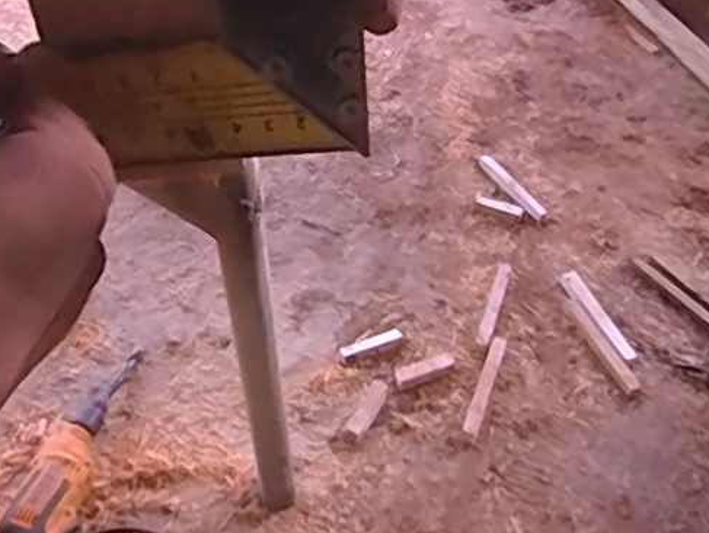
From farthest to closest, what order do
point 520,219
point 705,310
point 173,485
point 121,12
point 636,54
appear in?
point 636,54
point 520,219
point 705,310
point 173,485
point 121,12

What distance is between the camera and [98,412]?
3.896 feet

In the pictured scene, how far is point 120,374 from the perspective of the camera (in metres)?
1.266

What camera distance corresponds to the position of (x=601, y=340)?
1309mm

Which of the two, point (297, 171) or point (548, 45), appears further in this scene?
point (548, 45)

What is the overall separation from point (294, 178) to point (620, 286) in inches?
24.66

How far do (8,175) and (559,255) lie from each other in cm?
134.8

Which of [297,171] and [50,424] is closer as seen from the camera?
[50,424]

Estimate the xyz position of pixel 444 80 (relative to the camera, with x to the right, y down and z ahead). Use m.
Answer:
(0.196, -0.403, 1.803)

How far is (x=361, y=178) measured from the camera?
1.576 m

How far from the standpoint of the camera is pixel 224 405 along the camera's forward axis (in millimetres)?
1225

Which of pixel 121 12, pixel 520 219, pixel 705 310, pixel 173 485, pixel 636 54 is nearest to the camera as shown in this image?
pixel 121 12

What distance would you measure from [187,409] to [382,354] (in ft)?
0.997

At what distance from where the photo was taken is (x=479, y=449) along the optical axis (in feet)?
3.862

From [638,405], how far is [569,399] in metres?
0.100

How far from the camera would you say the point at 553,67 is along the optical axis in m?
1.831

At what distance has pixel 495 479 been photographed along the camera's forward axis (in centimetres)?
114.7

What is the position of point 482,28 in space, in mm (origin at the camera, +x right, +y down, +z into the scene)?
(302, -562, 1957)

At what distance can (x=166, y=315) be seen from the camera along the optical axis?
1.358 metres

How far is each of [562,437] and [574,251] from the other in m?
0.388

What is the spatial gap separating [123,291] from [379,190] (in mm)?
499

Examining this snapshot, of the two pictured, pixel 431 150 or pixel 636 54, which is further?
pixel 636 54

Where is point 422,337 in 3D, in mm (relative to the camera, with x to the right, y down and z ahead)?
(108, 111, 1315)
